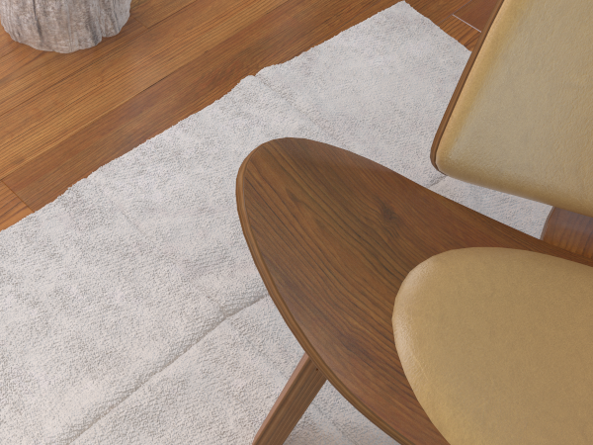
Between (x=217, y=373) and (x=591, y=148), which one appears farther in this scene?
(x=217, y=373)

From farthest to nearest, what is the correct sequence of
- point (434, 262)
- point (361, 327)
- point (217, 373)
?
point (217, 373)
point (434, 262)
point (361, 327)

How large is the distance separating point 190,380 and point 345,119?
0.66 metres

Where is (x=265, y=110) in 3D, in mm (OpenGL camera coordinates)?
(-65, 230, -1803)

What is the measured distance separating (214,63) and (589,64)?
885 mm

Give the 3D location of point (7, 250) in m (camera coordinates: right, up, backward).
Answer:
(-0.52, -0.05, -1.55)

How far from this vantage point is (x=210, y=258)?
157 centimetres

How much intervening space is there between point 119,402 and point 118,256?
0.96ft

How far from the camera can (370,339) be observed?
3.39 ft

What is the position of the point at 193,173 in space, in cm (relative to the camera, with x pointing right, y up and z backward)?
(-20, 9, -170)

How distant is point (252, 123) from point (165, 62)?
259 mm

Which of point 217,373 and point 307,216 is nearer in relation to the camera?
point 307,216

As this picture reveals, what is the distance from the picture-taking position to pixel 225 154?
1.73m

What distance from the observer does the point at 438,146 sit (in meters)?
1.26

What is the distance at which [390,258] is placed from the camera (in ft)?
3.74

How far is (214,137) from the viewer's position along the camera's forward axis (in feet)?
5.76

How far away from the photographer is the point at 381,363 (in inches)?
40.2

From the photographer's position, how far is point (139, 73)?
6.10ft

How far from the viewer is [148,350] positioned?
4.73 feet

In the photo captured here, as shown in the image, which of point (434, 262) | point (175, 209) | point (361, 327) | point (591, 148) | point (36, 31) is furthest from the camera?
point (36, 31)

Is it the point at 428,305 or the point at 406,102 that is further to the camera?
the point at 406,102

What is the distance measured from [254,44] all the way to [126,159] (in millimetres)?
427

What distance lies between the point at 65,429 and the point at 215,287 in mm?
353
